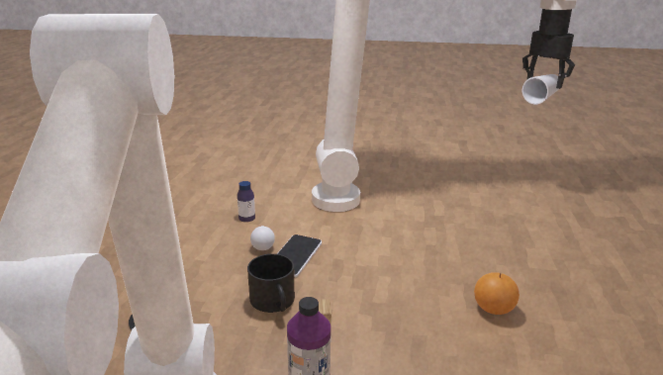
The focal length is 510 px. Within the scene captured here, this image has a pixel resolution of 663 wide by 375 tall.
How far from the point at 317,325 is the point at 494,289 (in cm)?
37.8

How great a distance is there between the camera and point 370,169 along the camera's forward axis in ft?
5.28

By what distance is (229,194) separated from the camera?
144.0cm

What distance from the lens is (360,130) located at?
1.94 meters

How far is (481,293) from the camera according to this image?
971 mm

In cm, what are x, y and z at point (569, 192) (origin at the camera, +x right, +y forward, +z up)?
(68.1, 148.4, -1.5)

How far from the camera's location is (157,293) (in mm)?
618

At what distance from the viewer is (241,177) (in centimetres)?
154.3

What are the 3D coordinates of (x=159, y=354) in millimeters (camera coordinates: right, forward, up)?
(-232, 669, -226)

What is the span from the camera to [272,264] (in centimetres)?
103.9

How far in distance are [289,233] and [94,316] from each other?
0.89 m

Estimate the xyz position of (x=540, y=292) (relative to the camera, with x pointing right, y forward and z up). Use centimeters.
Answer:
(43.1, 105.9, -21.7)

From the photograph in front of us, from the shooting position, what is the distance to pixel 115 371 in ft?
2.75

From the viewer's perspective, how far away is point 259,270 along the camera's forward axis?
103.4cm
